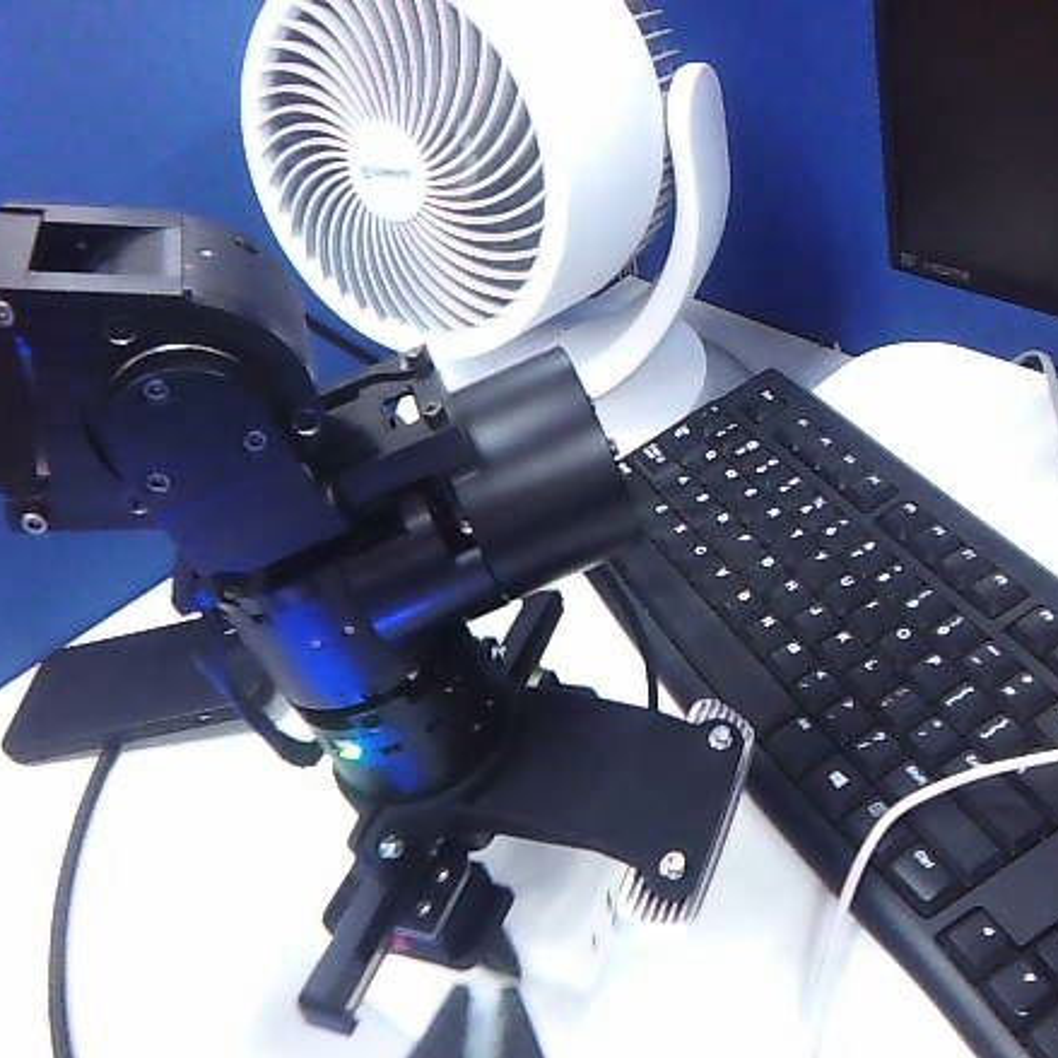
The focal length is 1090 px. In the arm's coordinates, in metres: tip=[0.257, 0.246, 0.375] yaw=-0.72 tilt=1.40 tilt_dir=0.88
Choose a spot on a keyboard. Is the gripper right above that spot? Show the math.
Keyboard: pixel (960, 700)
Going straight down, the gripper lands: below the picture
Error right in the picture: about 0.099 m
Error up in the picture: about 0.240 m
Picture right, in the arm's axes = (cos(yaw), sin(yaw)) = (cos(-0.72), sin(-0.72)) = (0.752, -0.659)
Picture up, in the arm's axes = (-sin(yaw), cos(yaw)) = (0.659, 0.752)
Move = error right * picture right + error up * picture up = 0.099 * (0.752, -0.659) + 0.240 * (0.659, 0.752) = (0.233, 0.115) m
Target = tip + move = (0.257, 0.246) + (0.233, 0.115) = (0.490, 0.361) m
Distance to move = sqrt(0.233^2 + 0.115^2) = 0.260 m
Lined up (within 0.02 m)? 0.260 >= 0.02, so no
